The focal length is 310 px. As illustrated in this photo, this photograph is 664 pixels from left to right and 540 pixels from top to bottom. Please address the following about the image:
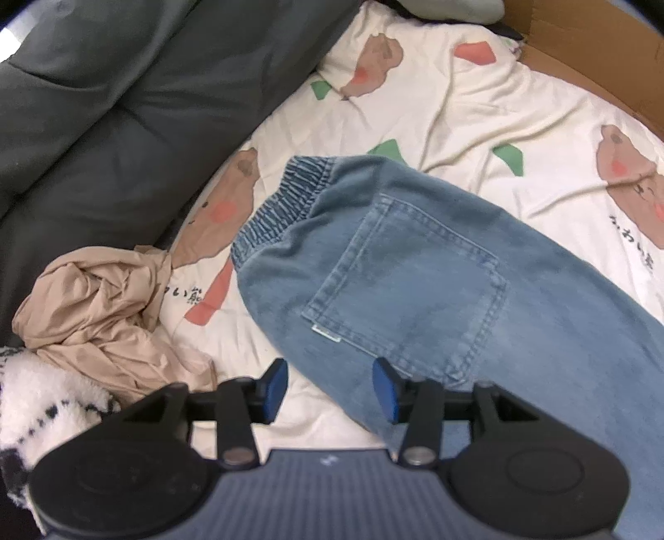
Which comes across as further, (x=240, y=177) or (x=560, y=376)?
(x=240, y=177)

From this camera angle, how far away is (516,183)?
0.305 meters

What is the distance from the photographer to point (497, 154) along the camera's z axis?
0.319m

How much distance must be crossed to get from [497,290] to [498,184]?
14.3 cm

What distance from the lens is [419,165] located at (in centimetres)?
32.2

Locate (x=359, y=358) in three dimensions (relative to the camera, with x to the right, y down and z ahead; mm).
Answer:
(26, 59, 258)

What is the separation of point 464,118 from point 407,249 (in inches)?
9.05

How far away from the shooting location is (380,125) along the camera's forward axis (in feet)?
1.146

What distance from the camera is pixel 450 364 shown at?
248 mm

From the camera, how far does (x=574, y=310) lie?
23.5 centimetres

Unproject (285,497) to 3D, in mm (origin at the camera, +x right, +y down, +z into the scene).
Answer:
(-8, 38, 47)

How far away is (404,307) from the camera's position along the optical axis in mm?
270

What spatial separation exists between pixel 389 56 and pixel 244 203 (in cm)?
32.6

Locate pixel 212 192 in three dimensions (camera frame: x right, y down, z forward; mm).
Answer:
(-170, -142, 406)

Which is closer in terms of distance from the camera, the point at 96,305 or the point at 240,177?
the point at 96,305

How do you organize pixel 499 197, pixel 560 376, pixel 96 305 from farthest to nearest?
pixel 499 197
pixel 96 305
pixel 560 376

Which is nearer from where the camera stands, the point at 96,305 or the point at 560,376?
the point at 560,376

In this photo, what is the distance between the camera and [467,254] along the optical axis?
278 mm

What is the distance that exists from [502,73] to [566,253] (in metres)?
0.317

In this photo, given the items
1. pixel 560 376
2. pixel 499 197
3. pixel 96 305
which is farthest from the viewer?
pixel 499 197

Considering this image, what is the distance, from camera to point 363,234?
0.935ft

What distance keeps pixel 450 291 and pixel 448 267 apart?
0.081 ft
